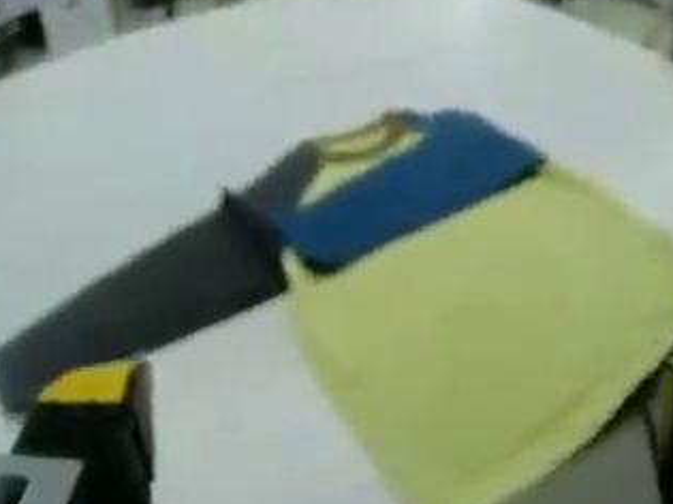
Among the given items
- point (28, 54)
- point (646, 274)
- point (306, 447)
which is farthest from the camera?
point (28, 54)

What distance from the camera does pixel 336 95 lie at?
0.651 m

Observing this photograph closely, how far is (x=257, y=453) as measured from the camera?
0.967 feet

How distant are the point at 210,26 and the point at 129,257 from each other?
2.416ft

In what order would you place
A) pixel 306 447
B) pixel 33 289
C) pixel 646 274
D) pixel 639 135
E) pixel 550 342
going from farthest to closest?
pixel 639 135 → pixel 33 289 → pixel 646 274 → pixel 550 342 → pixel 306 447

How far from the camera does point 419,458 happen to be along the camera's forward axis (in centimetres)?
27.9

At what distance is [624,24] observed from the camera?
292.1 centimetres

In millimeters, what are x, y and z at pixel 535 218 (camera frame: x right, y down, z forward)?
(201, -30, 432)

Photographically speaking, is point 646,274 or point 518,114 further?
point 518,114

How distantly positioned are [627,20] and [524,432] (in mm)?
4217

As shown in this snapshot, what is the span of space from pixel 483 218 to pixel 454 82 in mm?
328

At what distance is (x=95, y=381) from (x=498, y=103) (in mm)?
641

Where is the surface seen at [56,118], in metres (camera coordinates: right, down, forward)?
(-0.512, -0.211, 0.681)

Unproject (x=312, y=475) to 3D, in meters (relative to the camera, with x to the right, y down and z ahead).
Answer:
(-0.020, 0.151, 0.282)

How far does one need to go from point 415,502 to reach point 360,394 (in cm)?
9.1

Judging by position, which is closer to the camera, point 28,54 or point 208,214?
point 208,214

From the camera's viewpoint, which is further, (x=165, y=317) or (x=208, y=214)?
(x=208, y=214)

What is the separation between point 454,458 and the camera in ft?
0.903

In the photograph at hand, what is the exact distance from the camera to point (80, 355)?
0.354m

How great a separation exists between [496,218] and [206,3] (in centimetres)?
324.2

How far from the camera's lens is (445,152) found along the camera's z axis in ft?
1.692

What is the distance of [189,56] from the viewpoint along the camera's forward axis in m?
0.816

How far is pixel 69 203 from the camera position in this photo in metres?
0.506
